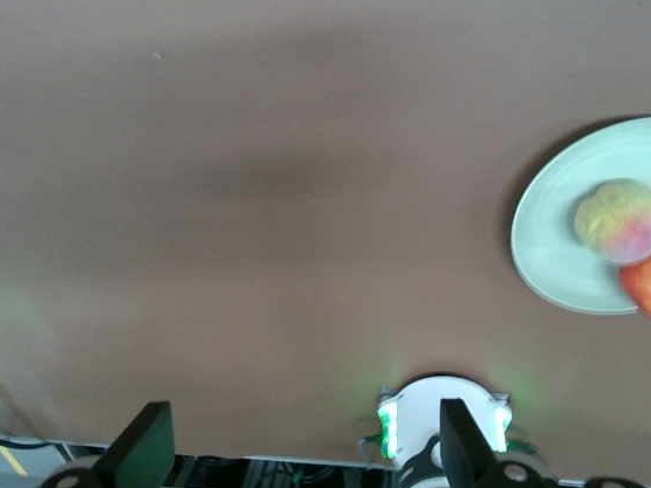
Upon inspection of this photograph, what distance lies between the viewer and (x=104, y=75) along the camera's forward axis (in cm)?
47.7

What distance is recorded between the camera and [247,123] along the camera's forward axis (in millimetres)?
479

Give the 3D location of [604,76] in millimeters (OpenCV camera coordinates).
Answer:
(251, -151, 397)

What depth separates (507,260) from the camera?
1.694ft

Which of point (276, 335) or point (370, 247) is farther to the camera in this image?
point (276, 335)

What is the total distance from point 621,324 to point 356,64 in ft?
1.44

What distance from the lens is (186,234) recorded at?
1.881ft

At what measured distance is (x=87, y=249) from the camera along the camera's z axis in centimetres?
61.6

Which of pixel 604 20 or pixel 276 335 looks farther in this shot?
pixel 276 335

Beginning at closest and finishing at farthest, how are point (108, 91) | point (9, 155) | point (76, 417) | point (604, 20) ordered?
point (604, 20) → point (108, 91) → point (9, 155) → point (76, 417)

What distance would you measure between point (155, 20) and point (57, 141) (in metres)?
0.20

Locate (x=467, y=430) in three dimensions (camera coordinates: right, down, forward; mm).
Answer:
(39, 51, 124)

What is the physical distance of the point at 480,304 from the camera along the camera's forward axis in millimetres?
557

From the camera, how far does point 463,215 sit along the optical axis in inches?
19.49

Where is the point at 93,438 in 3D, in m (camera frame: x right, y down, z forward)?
(-0.453, 0.379, 0.888)

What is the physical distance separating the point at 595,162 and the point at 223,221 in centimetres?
41.0

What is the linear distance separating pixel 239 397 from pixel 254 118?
18.32 inches

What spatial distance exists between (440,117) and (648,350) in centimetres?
40.2

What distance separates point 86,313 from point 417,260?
500 mm

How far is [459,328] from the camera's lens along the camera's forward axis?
1.912 feet

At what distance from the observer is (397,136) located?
0.46 m

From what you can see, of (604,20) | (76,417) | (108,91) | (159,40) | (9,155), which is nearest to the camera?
(604,20)

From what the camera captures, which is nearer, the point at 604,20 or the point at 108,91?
the point at 604,20
